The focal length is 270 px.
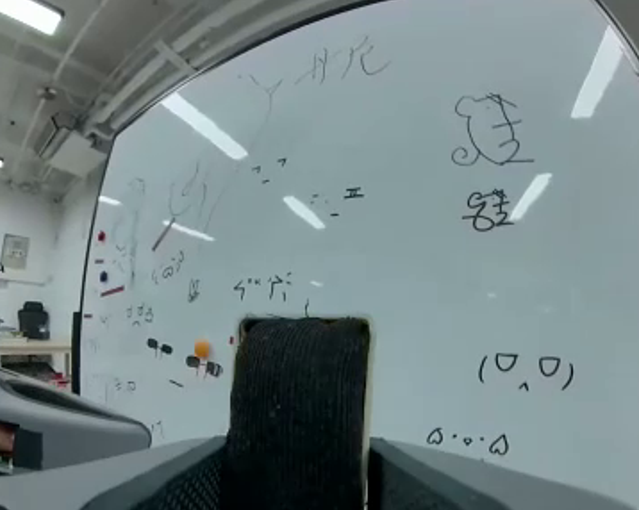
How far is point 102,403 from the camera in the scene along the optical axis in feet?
1.51

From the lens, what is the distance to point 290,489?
7.4 cm

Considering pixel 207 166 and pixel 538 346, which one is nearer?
pixel 538 346

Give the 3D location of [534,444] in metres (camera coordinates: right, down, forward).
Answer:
(0.210, 0.167, 0.178)

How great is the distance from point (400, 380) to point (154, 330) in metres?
0.42

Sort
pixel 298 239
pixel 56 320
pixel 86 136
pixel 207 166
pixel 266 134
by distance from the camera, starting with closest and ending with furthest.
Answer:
pixel 298 239 < pixel 266 134 < pixel 207 166 < pixel 86 136 < pixel 56 320

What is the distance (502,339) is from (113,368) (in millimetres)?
697

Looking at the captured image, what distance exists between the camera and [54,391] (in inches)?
4.52

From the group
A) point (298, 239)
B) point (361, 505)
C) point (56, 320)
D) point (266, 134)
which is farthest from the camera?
point (56, 320)

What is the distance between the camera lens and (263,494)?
0.243 feet

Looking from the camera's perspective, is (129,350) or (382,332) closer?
(382,332)

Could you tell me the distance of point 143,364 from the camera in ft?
1.37

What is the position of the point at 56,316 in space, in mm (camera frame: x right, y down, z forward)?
(-4069, 768, 3016)

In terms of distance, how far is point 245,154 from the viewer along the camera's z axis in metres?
0.42

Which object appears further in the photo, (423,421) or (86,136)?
(86,136)

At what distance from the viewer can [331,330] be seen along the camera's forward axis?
0.311 ft

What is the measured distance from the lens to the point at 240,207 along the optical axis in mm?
397

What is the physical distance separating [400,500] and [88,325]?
81.2 centimetres

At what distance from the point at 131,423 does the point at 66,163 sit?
4.06 metres

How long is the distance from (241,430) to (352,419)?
44 mm

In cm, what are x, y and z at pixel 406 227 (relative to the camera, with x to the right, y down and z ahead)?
(9.3, -3.1, 29.0)

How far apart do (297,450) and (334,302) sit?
0.726 feet

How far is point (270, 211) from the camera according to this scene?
371 millimetres
